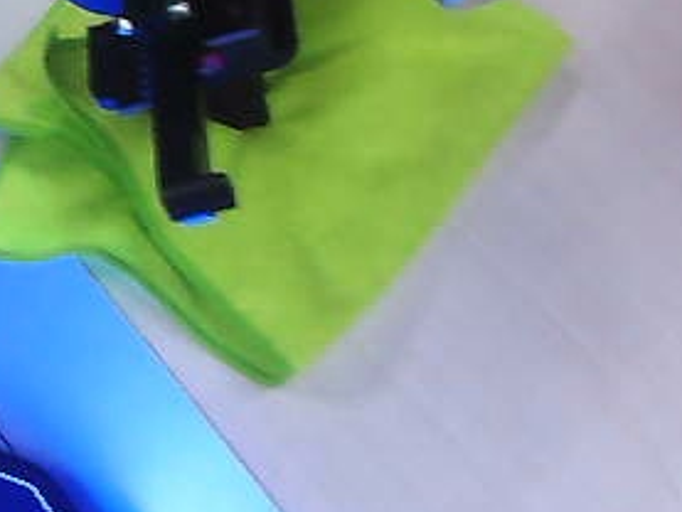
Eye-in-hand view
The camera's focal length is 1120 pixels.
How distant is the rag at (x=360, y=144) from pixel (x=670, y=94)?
Around 11.3cm.
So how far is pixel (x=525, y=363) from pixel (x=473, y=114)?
Around 8.8cm.
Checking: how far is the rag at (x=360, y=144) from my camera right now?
Around 38.3cm.
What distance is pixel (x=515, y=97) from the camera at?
Around 39.6cm.
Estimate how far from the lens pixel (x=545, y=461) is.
Around 36.4cm.
